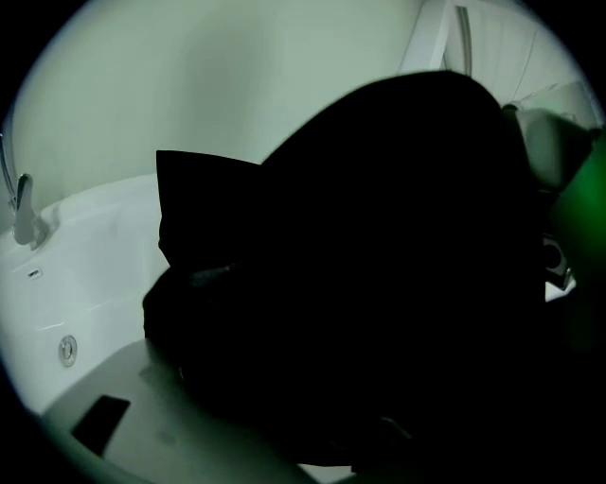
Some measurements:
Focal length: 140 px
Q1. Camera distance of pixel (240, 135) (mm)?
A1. 361 mm

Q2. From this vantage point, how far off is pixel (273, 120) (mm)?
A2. 386 mm

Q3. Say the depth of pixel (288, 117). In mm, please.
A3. 405 mm

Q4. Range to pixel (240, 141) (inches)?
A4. 14.6 in

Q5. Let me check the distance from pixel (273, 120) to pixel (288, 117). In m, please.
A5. 0.060 m

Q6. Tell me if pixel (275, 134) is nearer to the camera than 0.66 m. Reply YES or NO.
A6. YES

